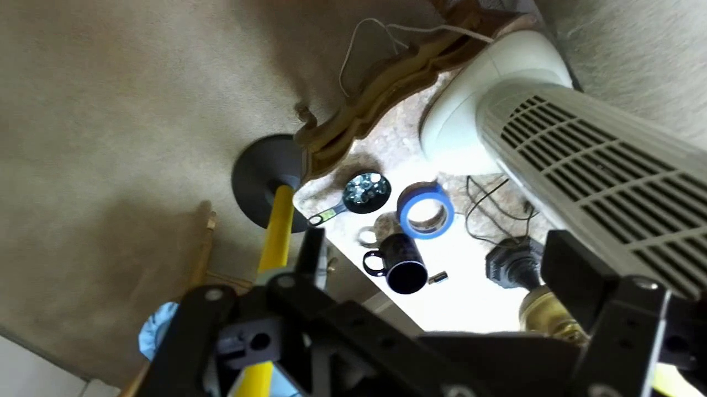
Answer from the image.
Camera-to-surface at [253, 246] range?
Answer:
4.8 feet
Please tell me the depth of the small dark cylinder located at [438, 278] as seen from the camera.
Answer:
2.9 feet
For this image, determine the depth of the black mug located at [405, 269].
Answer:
2.7 feet
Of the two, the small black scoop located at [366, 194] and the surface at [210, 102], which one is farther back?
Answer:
the surface at [210, 102]
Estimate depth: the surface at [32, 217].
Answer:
4.4 feet
